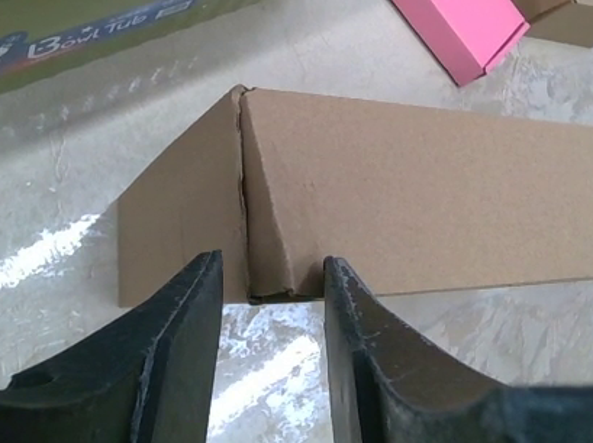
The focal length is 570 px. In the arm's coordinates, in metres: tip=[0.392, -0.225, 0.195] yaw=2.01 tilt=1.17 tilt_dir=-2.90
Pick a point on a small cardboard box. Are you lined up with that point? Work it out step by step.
Small cardboard box: pixel (435, 200)
Going straight down, the gripper lands at: (271, 265)
Gap right in the image ≈ 0.055 m
Gap up in the image ≈ 0.023 m
Image right, in the arm's axes = (cos(yaw), sin(yaw)) = (cos(2.01), sin(2.01)) = (-0.425, 0.905)
Image up, in the arm's axes = (-sin(yaw), cos(yaw)) = (-0.905, -0.425)
Move = gap right × image right + gap up × image up = 0.055 × (-0.425, 0.905) + 0.023 × (-0.905, -0.425) = (-0.044, 0.040) m
New position = tip + move = (0.392, -0.225) + (-0.044, 0.040) = (0.348, -0.185) m
Distance to move = √((-0.044)² + 0.040²) = 0.059 m
Lined up (within 0.02 m)? 0.059 ≥ 0.02, so no
